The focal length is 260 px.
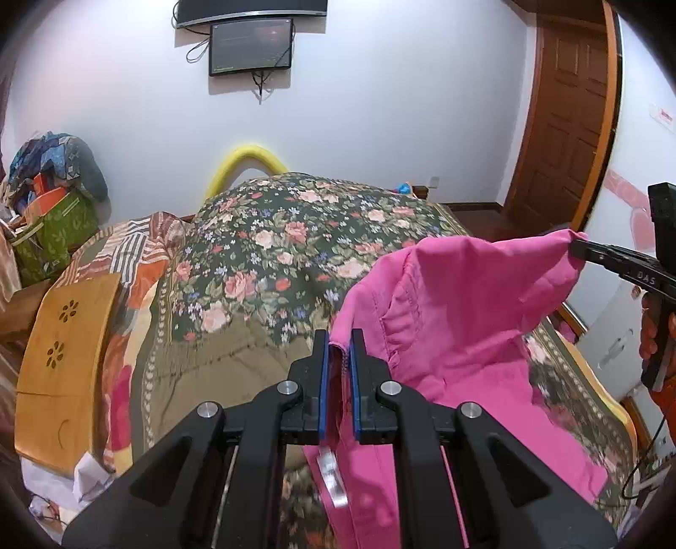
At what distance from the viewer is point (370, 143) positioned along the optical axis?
1413 millimetres

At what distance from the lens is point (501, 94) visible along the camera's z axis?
136.9 centimetres

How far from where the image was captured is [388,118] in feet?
4.38

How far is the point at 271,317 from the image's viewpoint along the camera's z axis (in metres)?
0.41

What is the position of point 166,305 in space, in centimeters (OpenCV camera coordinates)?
(-33.9, 6.5, 42.6)

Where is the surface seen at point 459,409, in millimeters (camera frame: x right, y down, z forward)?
(36, 41, 65)

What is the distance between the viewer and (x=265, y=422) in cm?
6.1

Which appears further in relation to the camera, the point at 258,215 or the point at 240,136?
the point at 240,136

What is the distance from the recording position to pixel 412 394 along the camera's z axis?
0.07 meters

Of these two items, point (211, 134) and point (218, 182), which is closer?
point (211, 134)

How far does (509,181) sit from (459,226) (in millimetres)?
1917

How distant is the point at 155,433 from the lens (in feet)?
0.65

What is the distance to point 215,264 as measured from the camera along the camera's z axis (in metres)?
0.48

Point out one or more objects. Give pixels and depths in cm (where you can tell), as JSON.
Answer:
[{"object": "dark floral cover", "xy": [287, 254], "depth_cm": 51.6}, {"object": "wooden board", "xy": [64, 363]}, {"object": "wooden door", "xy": [562, 127]}, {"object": "pink pants", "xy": [456, 321]}]

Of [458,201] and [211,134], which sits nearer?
[211,134]

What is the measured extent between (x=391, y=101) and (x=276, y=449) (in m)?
1.63

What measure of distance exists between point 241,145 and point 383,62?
0.93m

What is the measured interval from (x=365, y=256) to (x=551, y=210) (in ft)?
6.45
